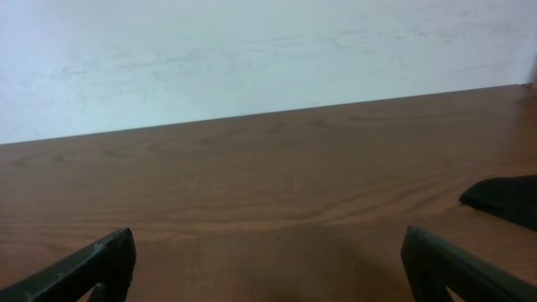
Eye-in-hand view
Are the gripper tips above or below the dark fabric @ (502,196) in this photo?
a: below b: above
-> a
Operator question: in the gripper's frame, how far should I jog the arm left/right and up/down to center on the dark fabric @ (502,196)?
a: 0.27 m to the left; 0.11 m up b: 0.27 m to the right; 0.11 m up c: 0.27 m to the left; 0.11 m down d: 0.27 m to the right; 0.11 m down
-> d
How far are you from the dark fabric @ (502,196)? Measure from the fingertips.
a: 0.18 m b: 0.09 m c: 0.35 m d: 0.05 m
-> c
